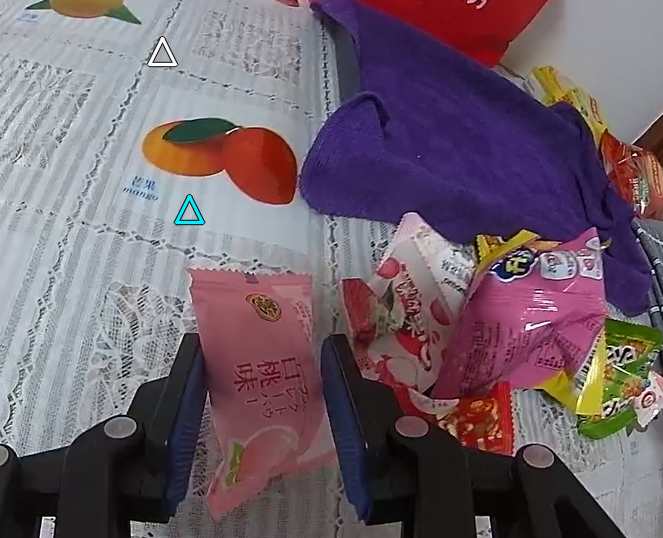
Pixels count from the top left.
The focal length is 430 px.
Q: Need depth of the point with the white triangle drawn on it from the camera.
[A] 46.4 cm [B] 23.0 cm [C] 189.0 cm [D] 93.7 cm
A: [B]
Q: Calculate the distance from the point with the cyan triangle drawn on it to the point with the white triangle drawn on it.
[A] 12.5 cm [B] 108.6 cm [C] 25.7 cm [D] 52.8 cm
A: [A]
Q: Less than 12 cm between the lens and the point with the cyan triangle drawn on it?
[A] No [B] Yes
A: [A]
